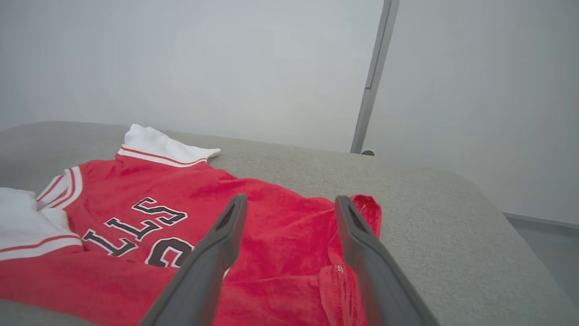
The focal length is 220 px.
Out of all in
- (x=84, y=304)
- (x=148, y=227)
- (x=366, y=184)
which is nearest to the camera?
(x=84, y=304)

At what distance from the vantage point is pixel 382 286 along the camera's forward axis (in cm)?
6.2

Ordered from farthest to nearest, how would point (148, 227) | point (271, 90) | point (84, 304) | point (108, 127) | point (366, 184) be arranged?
point (271, 90) → point (108, 127) → point (366, 184) → point (148, 227) → point (84, 304)

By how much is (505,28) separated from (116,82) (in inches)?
41.14

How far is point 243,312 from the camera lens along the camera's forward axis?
17.6 centimetres

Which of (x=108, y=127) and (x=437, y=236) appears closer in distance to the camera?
(x=437, y=236)

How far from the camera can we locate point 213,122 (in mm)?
703

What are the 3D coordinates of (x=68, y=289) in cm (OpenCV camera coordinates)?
(-18.8, 10.8, 18.1)

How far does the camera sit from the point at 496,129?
58.4 cm

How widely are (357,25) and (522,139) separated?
0.551 meters

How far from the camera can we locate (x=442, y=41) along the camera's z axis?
0.503 metres

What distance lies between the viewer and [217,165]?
0.362m

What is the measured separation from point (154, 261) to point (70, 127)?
50.4 centimetres

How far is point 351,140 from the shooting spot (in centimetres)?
66.0

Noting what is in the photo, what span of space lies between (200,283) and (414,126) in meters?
0.682

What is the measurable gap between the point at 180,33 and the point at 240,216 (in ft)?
2.146

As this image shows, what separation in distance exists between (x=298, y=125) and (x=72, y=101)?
761mm

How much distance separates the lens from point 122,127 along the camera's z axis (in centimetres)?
49.8

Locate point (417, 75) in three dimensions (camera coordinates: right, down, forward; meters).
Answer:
(0.322, -0.218, 0.549)

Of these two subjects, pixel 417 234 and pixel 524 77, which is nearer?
pixel 417 234

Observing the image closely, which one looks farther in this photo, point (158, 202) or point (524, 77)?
point (524, 77)

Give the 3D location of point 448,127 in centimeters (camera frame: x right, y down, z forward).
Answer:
(43.8, -9.7, 60.3)

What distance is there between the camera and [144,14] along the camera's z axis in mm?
559
